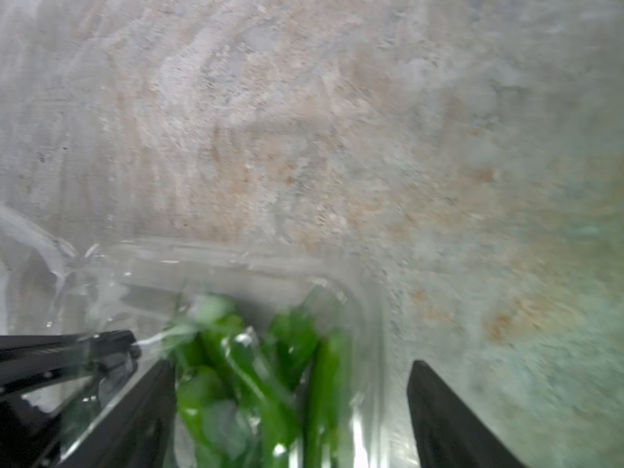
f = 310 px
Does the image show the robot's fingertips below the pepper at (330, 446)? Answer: No.
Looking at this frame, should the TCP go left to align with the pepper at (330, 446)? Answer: no
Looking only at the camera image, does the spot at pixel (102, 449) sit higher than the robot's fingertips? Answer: No.
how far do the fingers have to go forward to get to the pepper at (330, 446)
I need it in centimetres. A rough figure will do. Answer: That'd be 1 centimetre.
